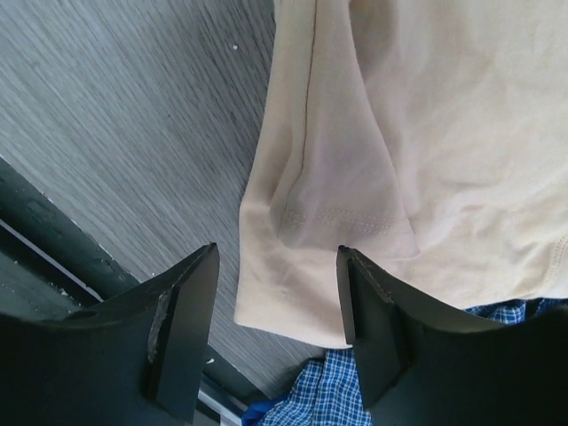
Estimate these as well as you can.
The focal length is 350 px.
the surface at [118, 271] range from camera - 8 inches
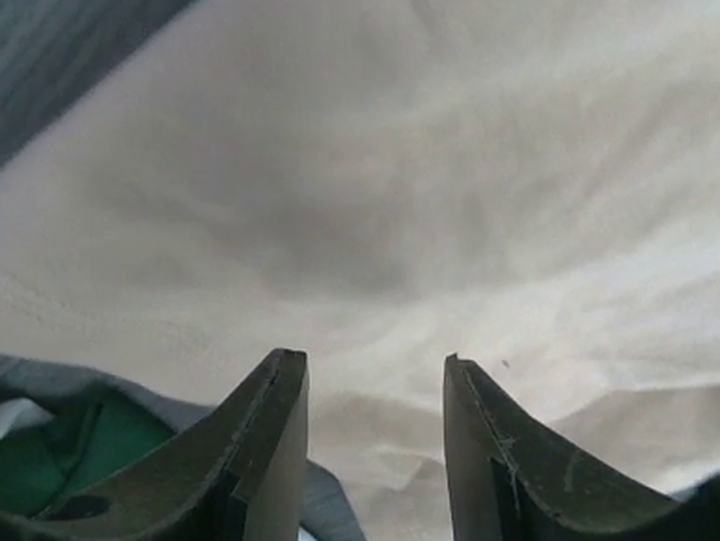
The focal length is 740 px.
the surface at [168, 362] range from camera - 7 inches
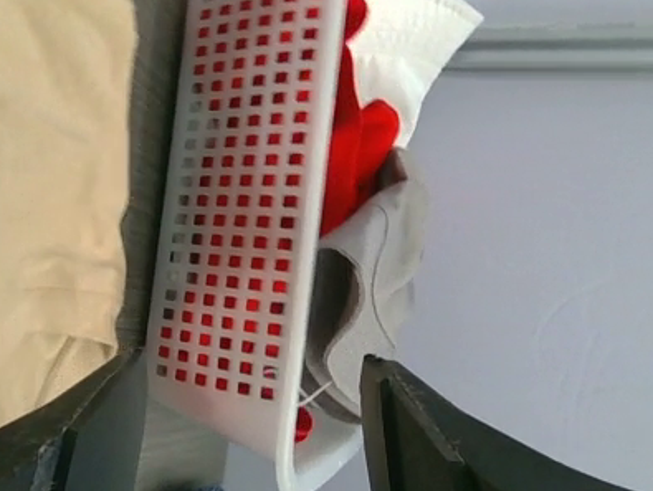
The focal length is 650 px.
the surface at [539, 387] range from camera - 21 inches
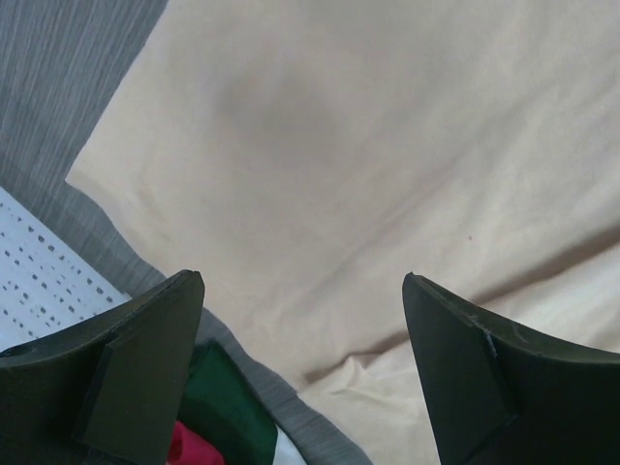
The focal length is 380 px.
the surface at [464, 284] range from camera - 8 inches
